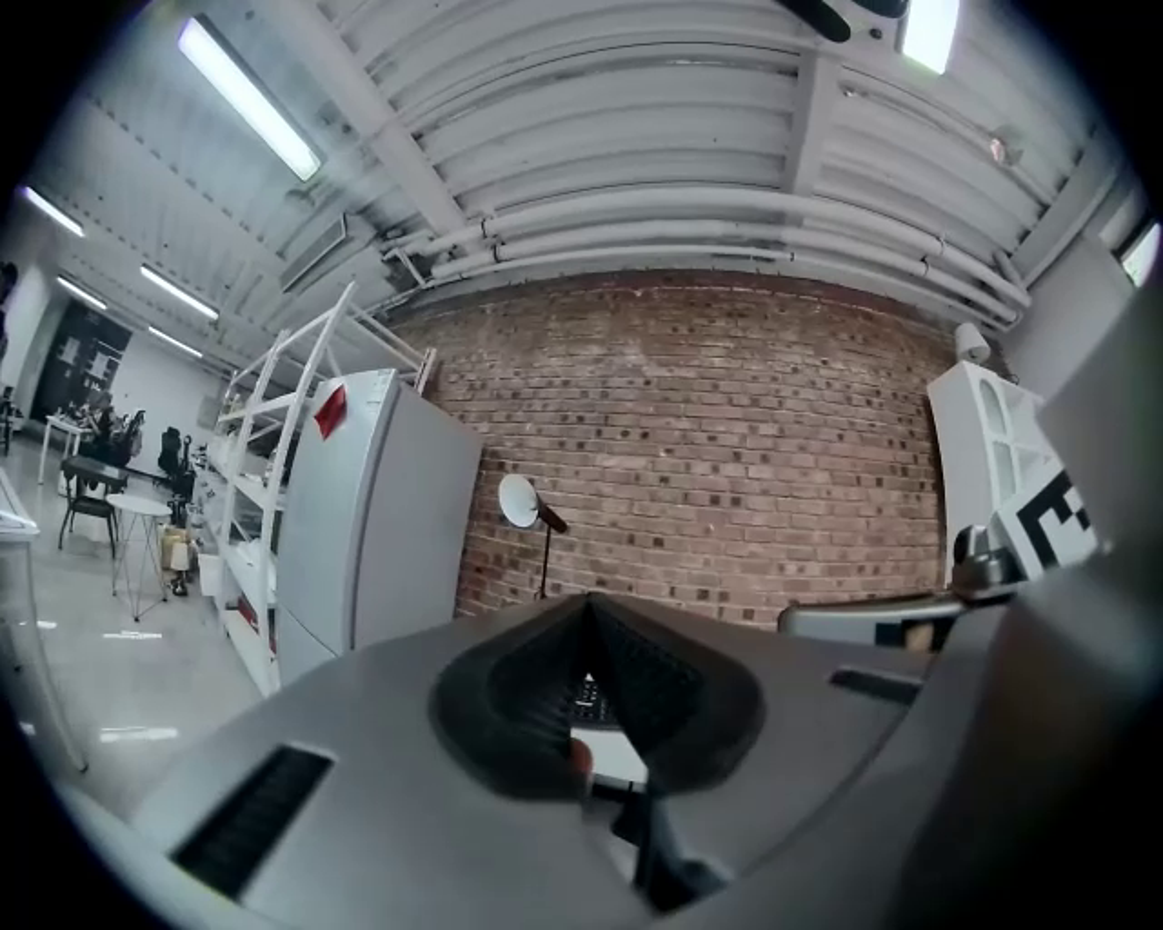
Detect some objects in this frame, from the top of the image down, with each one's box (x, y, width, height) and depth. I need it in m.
1. white refrigerator: [276, 369, 206, 318], 0.657 m
2. white floor lamp: [498, 474, 71, 125], 0.751 m

